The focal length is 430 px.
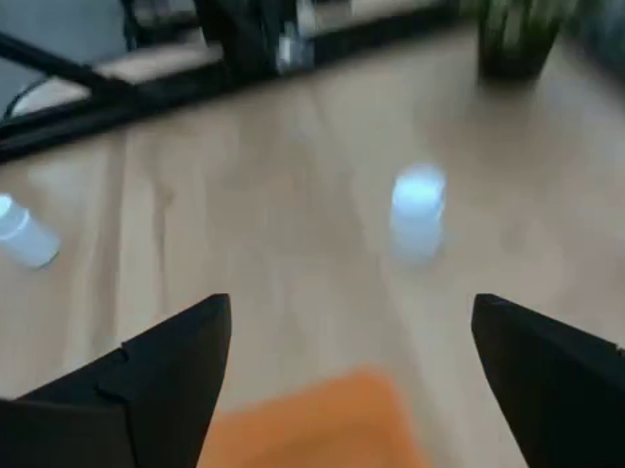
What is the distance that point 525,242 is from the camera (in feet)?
1.231

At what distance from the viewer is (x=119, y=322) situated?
0.375 meters

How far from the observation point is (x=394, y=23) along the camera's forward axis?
2.010 ft

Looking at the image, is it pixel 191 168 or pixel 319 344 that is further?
pixel 191 168

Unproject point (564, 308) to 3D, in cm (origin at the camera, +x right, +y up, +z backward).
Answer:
(19.5, -5.8, -33.3)

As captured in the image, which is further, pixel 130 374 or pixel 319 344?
pixel 319 344

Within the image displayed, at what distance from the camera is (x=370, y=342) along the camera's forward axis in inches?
13.22

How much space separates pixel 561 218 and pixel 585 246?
3.3cm

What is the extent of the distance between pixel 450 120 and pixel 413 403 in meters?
0.321

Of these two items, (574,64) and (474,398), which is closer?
(474,398)

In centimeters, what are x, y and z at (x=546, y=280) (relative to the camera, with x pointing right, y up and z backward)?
(19.0, -3.8, -35.0)

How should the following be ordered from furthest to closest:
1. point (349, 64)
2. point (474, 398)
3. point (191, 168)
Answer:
point (349, 64) > point (191, 168) > point (474, 398)

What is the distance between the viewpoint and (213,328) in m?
0.090

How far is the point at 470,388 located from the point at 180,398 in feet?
0.911

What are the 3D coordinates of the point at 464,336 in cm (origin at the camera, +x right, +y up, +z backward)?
(11.6, -7.9, -33.0)

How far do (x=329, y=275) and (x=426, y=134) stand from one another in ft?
0.691

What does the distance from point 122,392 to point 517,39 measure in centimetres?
46.0

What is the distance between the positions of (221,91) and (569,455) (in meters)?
0.573

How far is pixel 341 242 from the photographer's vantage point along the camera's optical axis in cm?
40.0

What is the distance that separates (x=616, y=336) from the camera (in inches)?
12.38

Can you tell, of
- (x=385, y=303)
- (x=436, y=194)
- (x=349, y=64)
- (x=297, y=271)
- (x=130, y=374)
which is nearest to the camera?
(x=130, y=374)

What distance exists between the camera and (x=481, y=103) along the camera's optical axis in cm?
50.1

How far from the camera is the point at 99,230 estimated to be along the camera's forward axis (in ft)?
1.472
